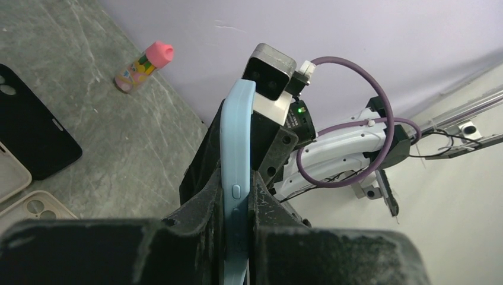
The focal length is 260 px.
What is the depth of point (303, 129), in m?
0.320
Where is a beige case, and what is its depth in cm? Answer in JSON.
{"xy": [37, 206], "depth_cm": 29.0}
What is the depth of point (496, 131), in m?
0.799
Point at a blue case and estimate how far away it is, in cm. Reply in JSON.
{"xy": [238, 103], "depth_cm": 10.3}
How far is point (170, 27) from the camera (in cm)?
64.8
